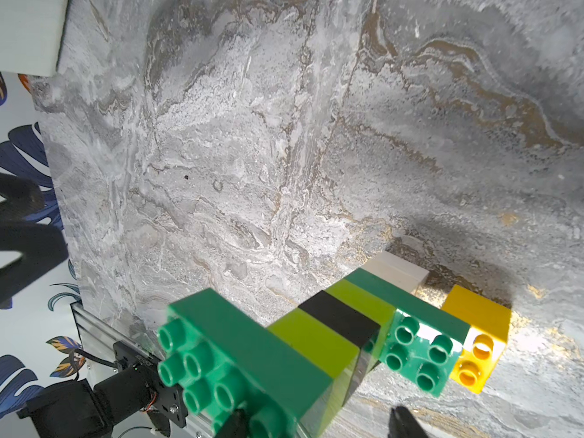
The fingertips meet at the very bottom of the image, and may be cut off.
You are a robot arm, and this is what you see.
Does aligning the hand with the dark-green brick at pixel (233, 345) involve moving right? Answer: no
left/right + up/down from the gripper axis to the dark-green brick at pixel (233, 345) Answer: left by 2.8 centimeters, then up by 2.5 centimeters
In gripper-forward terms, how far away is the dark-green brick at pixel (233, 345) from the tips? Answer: 0.7 centimeters
